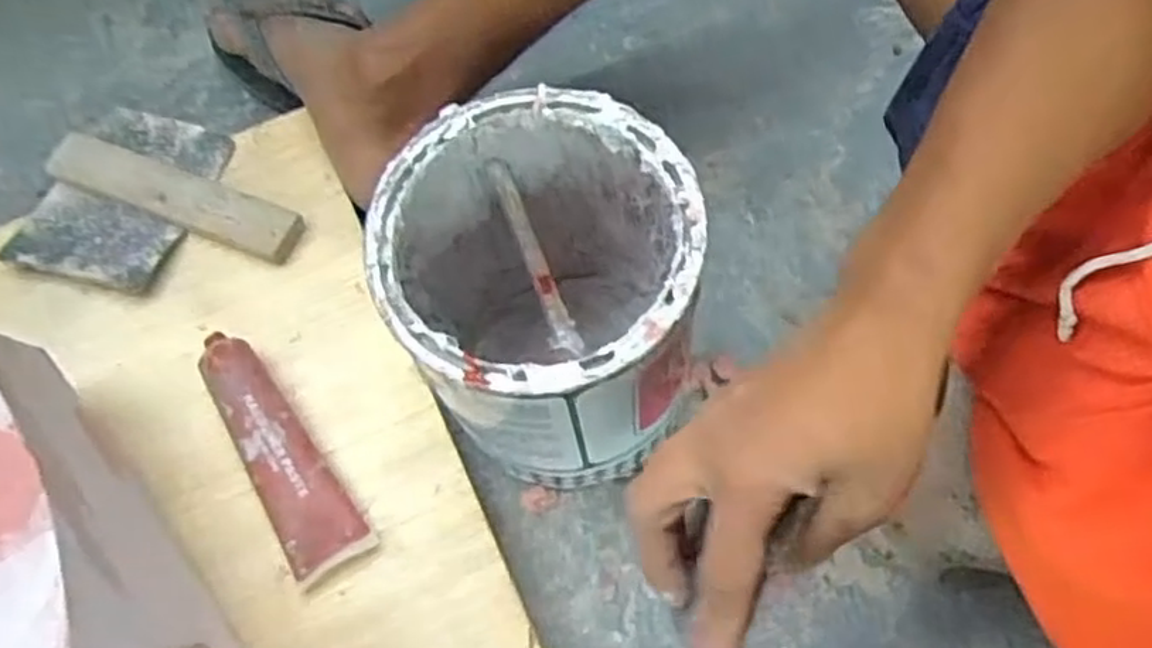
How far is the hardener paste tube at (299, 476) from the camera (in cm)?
56.2
